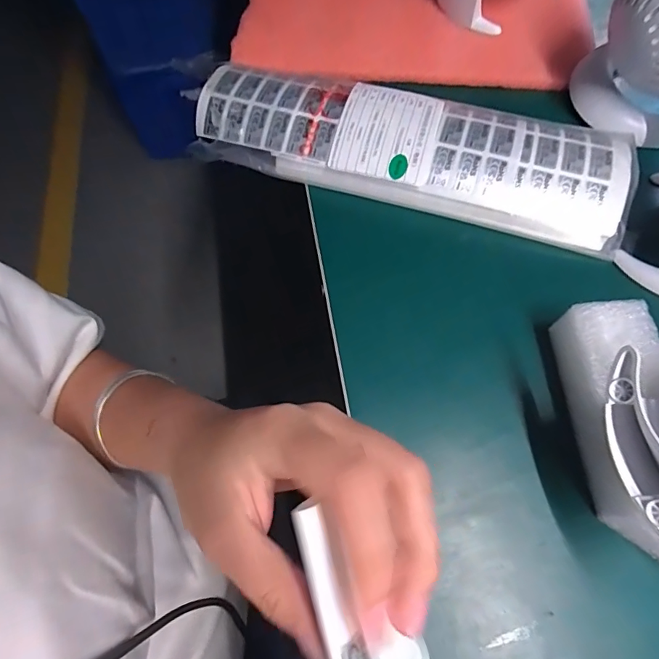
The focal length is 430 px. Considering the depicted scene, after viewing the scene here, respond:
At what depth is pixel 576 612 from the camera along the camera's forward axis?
23.4 centimetres

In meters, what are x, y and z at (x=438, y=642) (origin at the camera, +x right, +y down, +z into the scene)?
(0.058, 0.167, 0.226)

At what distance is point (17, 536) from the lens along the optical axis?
180 millimetres

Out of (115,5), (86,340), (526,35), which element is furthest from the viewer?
(115,5)

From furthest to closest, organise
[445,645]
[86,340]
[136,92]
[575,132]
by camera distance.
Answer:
[136,92]
[575,132]
[86,340]
[445,645]

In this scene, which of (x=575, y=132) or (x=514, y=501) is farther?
(x=575, y=132)

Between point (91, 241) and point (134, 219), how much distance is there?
0.782 ft

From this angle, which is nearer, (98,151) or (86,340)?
(86,340)

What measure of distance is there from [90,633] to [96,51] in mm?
1312

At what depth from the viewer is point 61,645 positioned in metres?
0.181

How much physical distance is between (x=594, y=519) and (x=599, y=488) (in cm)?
2.2

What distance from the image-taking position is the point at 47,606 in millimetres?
183

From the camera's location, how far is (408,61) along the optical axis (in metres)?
0.470

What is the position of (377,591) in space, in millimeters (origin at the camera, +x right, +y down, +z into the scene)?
(12, 68, 109)

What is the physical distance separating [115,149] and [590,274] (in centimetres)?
160.0

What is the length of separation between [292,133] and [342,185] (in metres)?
0.056

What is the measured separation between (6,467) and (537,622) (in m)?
0.279

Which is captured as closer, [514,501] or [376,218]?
[514,501]

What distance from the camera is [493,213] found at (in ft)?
1.084

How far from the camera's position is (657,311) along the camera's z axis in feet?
1.025

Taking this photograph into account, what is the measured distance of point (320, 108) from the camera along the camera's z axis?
13.80 inches

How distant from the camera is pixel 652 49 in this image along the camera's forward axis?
306mm

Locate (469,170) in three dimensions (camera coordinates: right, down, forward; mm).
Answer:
(104, -118, 328)
